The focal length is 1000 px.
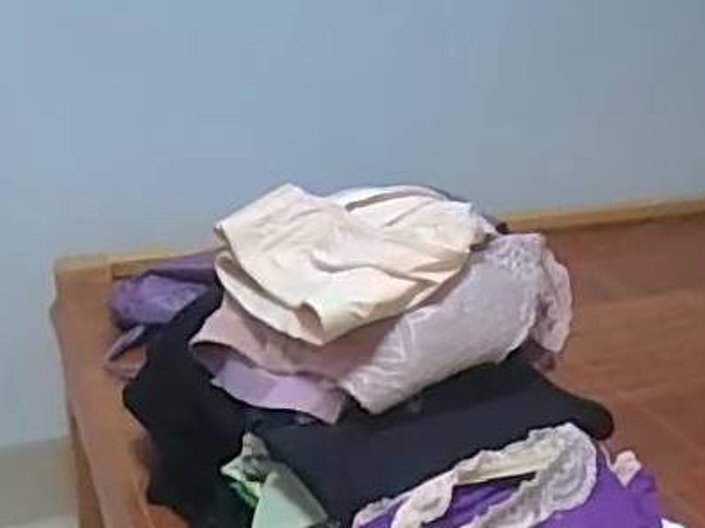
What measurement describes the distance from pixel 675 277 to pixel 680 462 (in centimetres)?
88.4

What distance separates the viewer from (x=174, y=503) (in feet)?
2.726

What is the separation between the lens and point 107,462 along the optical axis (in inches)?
35.15

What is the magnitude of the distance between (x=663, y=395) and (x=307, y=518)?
604 mm

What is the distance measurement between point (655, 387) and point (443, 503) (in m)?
0.605

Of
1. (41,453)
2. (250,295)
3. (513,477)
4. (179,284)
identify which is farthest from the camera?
(41,453)

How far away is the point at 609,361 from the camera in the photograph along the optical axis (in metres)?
1.170

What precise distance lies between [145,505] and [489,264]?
358mm

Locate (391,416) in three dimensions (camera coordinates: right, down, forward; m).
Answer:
(0.026, 0.102, 0.669)

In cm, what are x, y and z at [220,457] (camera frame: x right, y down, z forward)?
(-10.3, 15.1, 77.5)

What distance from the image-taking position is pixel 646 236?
1.765m

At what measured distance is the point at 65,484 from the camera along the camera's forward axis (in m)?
1.509

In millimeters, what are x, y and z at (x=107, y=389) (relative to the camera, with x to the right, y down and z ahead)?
(-254, 131, 1035)

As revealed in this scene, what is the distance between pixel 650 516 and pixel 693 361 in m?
0.616

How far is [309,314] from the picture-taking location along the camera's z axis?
0.652 meters

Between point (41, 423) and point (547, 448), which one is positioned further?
point (41, 423)

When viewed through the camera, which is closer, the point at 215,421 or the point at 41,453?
the point at 215,421

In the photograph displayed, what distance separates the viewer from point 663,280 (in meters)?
1.738

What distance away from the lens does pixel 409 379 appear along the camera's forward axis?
2.139ft

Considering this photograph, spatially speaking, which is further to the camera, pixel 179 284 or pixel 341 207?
pixel 179 284

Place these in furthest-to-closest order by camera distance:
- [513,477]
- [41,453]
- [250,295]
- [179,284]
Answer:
1. [41,453]
2. [179,284]
3. [250,295]
4. [513,477]

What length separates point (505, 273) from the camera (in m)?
0.703

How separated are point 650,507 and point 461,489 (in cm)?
12.1
